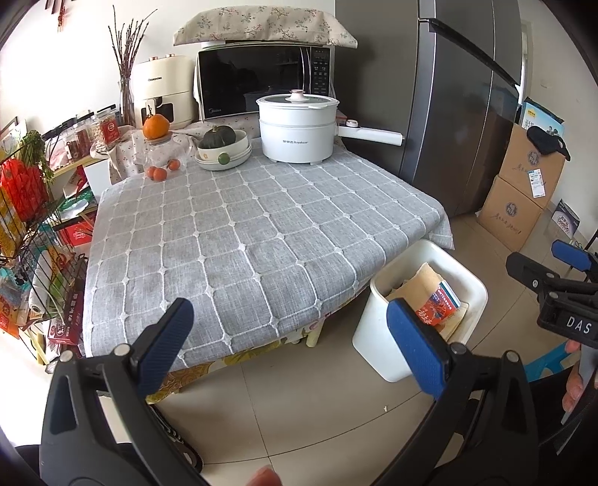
Say how far the surface at x=278, y=398 is from the surface at x=221, y=119. Answer: about 0.850 meters
Is the surface at x=206, y=129 further away from the camera than the surface at x=397, y=144? (Y/N) Answer: Y
In terms of depth, which comes first from the camera: the surface at x=304, y=126 or the surface at x=221, y=119? Answer: the surface at x=304, y=126
For this image, determine the depth of the surface at x=105, y=339. Answer: about 0.215 meters
The surface at x=304, y=126 from the surface at x=206, y=129, distance? Answer: about 0.377 meters
What's the range from the camera to the surface at x=278, y=398? Answer: about 0.435 meters
